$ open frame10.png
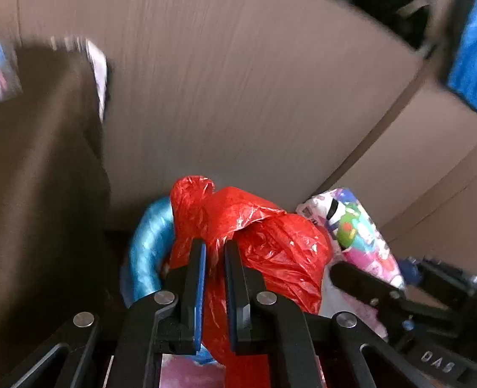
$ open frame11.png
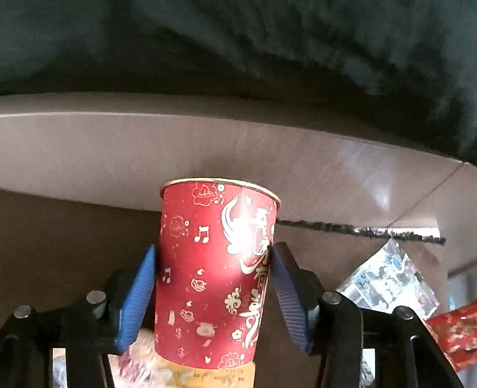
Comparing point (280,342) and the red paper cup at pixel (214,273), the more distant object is point (280,342).
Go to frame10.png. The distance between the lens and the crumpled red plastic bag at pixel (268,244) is 125 mm.
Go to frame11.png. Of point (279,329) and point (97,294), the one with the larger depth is point (279,329).
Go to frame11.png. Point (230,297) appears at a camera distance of 98 mm.
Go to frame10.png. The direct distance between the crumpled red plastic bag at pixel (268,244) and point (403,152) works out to 396 mm.
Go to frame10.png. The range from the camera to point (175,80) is 234 mm.
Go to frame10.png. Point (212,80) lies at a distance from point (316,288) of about 211 mm.
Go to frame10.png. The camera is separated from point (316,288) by 117 mm.
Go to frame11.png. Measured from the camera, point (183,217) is 104 mm away.
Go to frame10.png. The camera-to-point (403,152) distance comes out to 391 mm.
